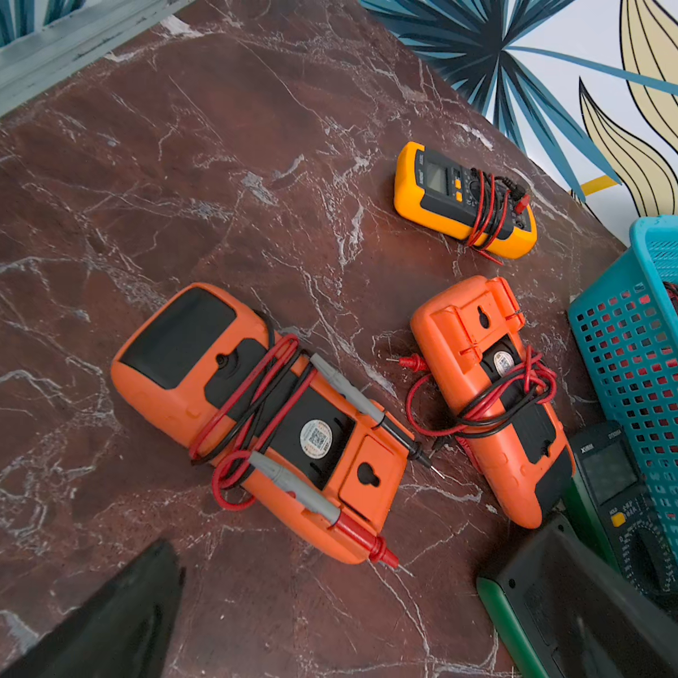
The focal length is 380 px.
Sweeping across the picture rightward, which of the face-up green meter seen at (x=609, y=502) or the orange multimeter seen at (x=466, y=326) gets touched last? the face-up green meter
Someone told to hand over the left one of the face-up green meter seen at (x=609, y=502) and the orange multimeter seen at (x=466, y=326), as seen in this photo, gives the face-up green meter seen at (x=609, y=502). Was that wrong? yes
